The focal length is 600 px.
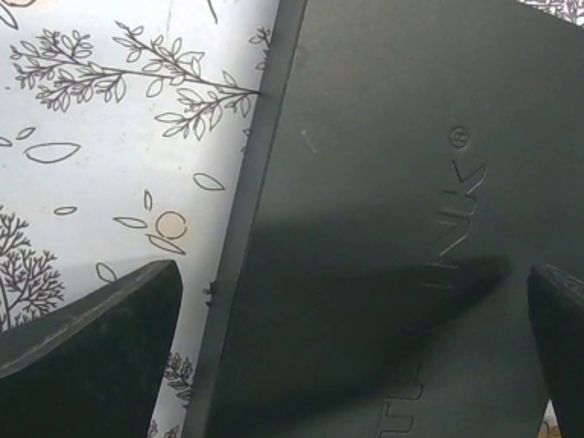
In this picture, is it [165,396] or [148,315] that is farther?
[165,396]

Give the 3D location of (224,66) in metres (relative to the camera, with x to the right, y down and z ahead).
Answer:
(-0.016, -0.037, 0.148)

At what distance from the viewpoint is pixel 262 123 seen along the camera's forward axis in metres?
0.140

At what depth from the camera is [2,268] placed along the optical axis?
146 mm

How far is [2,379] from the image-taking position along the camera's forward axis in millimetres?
81

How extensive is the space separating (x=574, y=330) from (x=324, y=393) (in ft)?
0.204

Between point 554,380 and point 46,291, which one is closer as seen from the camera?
point 554,380

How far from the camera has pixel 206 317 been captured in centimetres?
16.2

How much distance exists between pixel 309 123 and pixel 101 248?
6.1 centimetres

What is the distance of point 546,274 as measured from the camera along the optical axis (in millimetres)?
132

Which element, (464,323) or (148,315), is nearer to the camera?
(148,315)

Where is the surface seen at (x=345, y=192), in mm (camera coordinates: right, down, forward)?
(13, -6, 137)

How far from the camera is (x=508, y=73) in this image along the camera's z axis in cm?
14.1

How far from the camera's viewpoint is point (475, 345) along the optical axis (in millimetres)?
157

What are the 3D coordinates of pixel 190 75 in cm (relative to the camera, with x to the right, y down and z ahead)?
(-2.4, -3.5, 14.7)

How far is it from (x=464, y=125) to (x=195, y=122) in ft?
0.216

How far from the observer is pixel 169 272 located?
0.147 m

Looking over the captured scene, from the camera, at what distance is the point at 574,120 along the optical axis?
0.489 ft

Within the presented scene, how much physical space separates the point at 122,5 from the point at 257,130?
41mm

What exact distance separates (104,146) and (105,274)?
0.104ft
